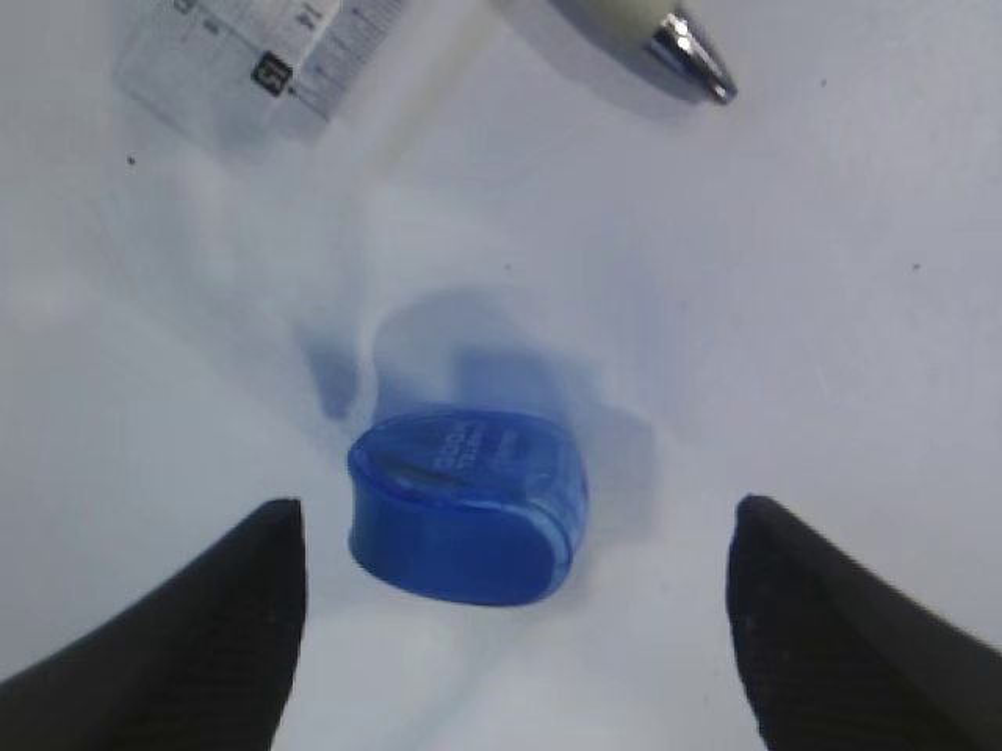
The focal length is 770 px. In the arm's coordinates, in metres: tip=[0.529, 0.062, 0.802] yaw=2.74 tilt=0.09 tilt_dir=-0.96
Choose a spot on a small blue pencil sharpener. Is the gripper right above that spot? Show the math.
Small blue pencil sharpener: at (472, 499)
Where the gripper would land: (516, 552)
Offset right in the picture ≈ -0.006 m
Offset up in the picture ≈ 0.012 m
Picture right, in the arm's axes = (cos(yaw), sin(yaw)) = (cos(2.74), sin(2.74)) = (-0.920, 0.391)
Picture up, in the arm's axes = (-sin(yaw), cos(yaw)) = (-0.391, -0.920)
Move = offset right · picture right + offset up · picture up = -0.006 · (-0.920, 0.391) + 0.012 · (-0.391, -0.920) = (0.001, -0.013) m
New position = tip + move = (0.529, 0.062) + (0.001, -0.013) = (0.530, 0.049) m
Length of the move = √(0.001² + (-0.013)²) = 0.013 m
Lined up (within 0.02 m)? 0.013 < 0.02, so yes
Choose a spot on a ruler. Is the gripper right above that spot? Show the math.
Ruler: at (230, 69)
Where the gripper would land: (516, 552)
Offset right in the picture ≈ -0.050 m
Offset up in the picture ≈ 0.071 m
Picture right, in the arm's axes = (cos(yaw), sin(yaw)) = (cos(2.74), sin(2.74)) = (-0.920, 0.391)
Picture up, in the arm's axes = (-sin(yaw), cos(yaw)) = (-0.391, -0.920)
Move = offset right · picture right + offset up · picture up = -0.050 · (-0.920, 0.391) + 0.071 · (-0.391, -0.920) = (0.018, -0.085) m
New position = tip + move = (0.529, 0.062) + (0.018, -0.085) = (0.547, -0.023) m
Length of the move = √(0.018² + (-0.085)²) = 0.087 m
Lined up (within 0.02 m)? 0.087 ≥ 0.02, so no
